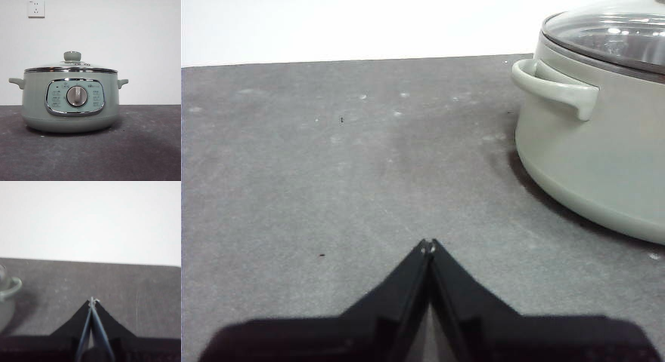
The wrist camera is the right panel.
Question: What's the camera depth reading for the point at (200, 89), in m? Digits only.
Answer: 0.56

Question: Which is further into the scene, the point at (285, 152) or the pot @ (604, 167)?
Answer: point at (285, 152)

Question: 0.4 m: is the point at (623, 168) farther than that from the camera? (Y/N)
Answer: N

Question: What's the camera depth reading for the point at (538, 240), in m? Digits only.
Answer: 0.29

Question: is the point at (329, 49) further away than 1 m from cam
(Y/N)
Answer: N

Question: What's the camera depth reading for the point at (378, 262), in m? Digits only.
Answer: 0.27

